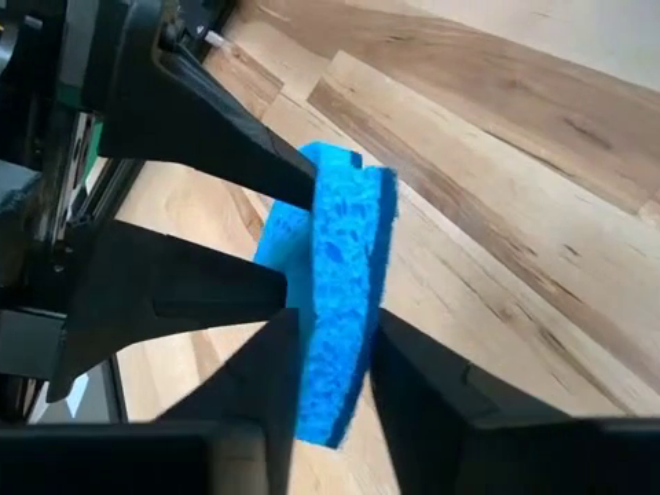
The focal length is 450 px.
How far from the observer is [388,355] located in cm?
8.7

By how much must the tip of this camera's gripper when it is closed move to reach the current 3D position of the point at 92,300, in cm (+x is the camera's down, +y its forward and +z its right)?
(-0.4, 0.4, -6.5)

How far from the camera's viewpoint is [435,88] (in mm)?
257

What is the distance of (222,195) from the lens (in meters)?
0.387

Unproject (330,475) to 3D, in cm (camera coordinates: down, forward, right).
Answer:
(11.9, 23.3, 0.0)

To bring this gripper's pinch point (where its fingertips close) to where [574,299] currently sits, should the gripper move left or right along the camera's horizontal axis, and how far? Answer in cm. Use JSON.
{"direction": "right", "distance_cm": 9.3}

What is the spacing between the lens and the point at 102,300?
115mm

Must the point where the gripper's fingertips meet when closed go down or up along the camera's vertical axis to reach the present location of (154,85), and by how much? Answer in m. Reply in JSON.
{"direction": "up", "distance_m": 0.052}

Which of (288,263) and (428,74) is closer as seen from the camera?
(288,263)

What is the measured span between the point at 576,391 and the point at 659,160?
0.300 feet

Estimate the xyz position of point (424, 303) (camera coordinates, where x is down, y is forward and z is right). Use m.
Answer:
(0.028, 0.224, 0.046)

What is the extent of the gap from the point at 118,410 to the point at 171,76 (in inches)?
16.19

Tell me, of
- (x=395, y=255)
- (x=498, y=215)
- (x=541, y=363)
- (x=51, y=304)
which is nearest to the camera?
(x=51, y=304)

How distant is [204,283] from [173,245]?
21mm

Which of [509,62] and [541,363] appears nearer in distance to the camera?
[541,363]

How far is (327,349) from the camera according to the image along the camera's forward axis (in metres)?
0.096

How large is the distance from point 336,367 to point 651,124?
0.165m

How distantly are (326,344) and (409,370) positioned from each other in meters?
0.024

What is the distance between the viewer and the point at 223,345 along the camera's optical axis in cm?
32.6

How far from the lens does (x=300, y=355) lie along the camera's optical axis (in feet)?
0.322

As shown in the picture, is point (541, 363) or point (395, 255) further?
point (395, 255)

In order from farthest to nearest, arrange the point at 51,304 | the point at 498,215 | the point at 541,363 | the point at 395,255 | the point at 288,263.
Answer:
the point at 395,255, the point at 498,215, the point at 541,363, the point at 288,263, the point at 51,304

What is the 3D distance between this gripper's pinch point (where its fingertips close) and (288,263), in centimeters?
3.9

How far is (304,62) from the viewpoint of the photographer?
35.4cm

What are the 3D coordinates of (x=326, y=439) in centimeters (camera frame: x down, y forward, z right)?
(4.2, 9.8, -0.1)

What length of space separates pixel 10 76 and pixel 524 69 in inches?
8.50

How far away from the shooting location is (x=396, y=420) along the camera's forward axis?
84 mm
